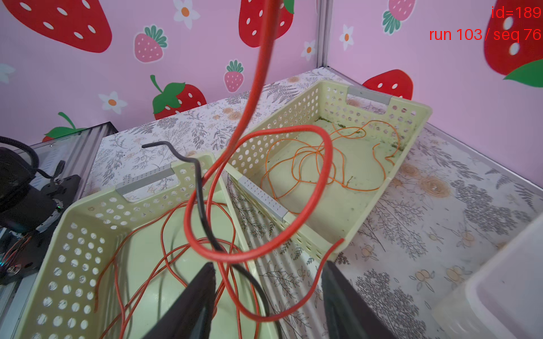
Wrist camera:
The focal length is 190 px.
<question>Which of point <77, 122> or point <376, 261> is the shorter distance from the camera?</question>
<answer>point <376, 261></answer>
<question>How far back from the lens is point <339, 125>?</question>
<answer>428 mm</answer>
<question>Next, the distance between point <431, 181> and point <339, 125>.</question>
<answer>193 mm</answer>
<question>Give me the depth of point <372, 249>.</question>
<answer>253 mm</answer>
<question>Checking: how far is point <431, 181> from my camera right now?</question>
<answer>309 mm</answer>
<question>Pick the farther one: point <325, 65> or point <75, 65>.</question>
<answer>point <325, 65></answer>
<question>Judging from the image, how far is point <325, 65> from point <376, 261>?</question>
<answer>639 mm</answer>
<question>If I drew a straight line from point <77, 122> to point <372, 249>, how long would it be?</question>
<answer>774 mm</answer>
